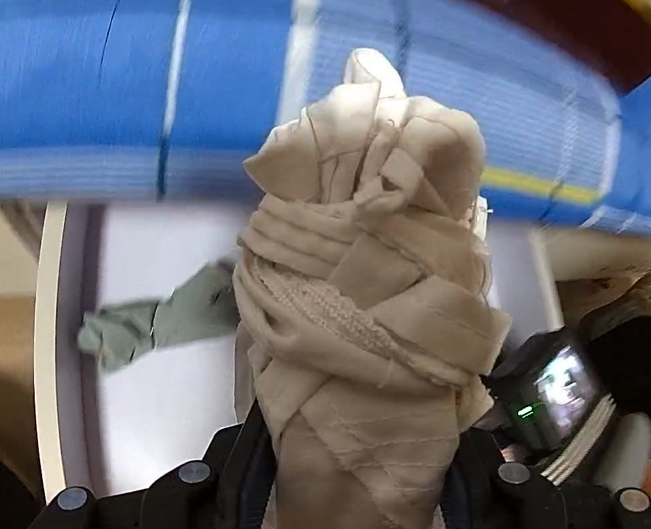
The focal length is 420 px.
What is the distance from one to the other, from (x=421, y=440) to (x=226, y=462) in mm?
40

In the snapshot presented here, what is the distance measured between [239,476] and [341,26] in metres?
0.15

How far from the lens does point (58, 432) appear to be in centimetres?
21.8

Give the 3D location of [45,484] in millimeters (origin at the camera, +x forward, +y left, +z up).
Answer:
(203, 189, -142)

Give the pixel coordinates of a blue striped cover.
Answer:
(88, 65)

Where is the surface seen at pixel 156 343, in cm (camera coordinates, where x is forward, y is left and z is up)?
(31.3, 13.6, -6.2)

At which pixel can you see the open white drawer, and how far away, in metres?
(51, 351), 0.233 metres

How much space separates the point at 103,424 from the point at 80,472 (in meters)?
0.05

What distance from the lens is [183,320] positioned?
0.31m

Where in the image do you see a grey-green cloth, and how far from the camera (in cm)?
(156, 327), 31.1 cm

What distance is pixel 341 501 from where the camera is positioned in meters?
0.08

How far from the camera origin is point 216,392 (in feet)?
1.04

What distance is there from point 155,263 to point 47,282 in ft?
0.37

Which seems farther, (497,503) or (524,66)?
(524,66)

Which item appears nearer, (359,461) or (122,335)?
(359,461)

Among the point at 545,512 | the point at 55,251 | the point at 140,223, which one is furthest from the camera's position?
the point at 140,223

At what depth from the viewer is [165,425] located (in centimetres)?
30.7

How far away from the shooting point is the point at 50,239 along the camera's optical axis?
255mm

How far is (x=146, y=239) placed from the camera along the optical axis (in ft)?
1.15

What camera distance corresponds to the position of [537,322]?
0.39m
